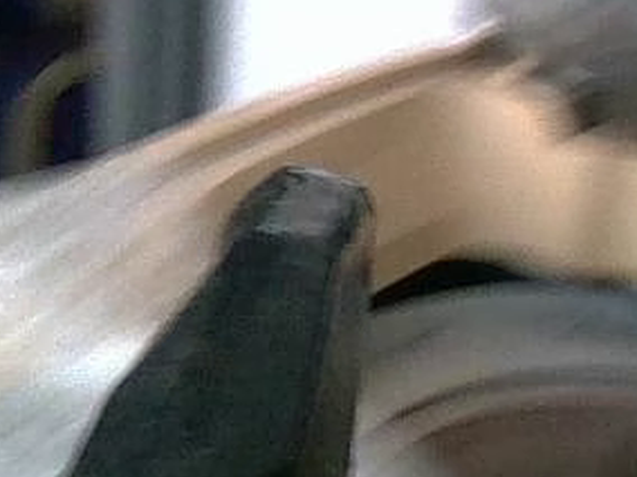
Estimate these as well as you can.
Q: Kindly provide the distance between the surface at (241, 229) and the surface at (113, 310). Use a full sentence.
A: Taking depth into account, the surface at (241, 229) and the surface at (113, 310) are 14.2 cm apart.
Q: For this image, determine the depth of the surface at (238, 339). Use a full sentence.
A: Measured from the camera, the surface at (238, 339) is 6.8 cm away.
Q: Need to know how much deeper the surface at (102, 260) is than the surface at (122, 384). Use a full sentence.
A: The distance from the camera to the surface at (102, 260) exceeds that to the surface at (122, 384) by 16.3 cm.
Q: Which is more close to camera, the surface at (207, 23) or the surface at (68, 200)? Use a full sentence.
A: Measured from the camera, the closer of the surface at (207, 23) and the surface at (68, 200) is the surface at (68, 200).
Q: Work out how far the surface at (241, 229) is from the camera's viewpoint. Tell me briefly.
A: The surface at (241, 229) sits 8.1 cm from the camera.
